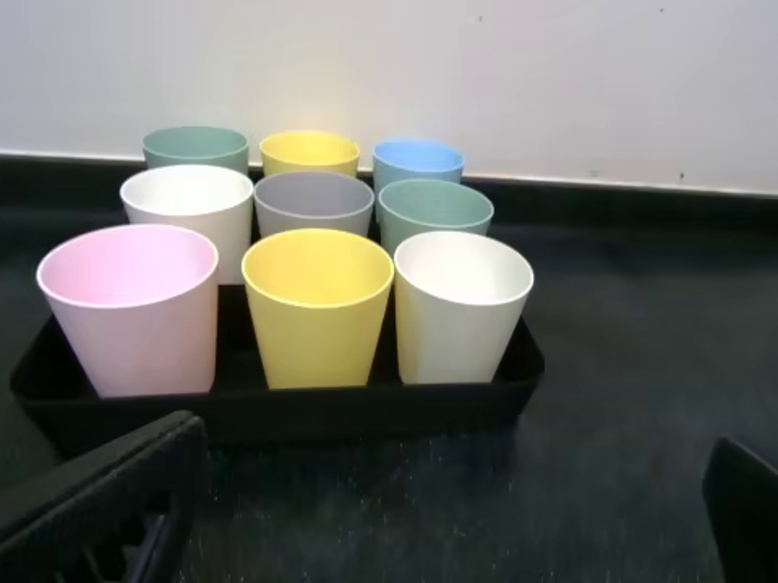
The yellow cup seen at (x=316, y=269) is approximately 0.06 meters in width.
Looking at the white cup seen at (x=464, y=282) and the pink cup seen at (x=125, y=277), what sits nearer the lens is the pink cup.
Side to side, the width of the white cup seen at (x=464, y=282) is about 0.06 meters.
